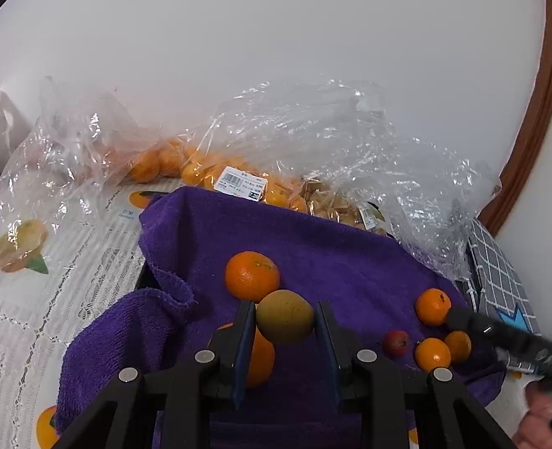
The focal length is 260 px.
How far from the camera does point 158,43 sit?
0.288 meters

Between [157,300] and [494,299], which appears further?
[494,299]

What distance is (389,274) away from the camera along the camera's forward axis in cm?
28.8

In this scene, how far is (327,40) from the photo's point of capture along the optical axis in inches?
12.58

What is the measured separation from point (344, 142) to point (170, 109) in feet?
0.891

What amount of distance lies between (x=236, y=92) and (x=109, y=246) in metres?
0.286

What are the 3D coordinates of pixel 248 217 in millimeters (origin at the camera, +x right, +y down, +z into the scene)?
(-27, -7, 252)

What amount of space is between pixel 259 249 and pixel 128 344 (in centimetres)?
16.1

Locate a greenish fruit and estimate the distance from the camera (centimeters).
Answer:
[284,317], 10.6 centimeters

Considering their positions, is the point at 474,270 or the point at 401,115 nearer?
the point at 474,270

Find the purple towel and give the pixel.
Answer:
[354,269]

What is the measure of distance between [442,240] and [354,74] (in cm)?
29.5

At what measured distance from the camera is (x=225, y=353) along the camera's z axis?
0.078 metres

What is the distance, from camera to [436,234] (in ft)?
1.042

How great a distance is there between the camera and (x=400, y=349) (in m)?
0.173

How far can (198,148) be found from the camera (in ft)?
1.033

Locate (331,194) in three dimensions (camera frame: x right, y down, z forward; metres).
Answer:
(0.075, -0.041, 0.341)

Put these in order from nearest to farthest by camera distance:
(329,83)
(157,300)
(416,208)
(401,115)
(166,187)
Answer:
(157,300) < (329,83) < (166,187) < (416,208) < (401,115)

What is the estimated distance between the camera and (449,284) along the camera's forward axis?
263mm
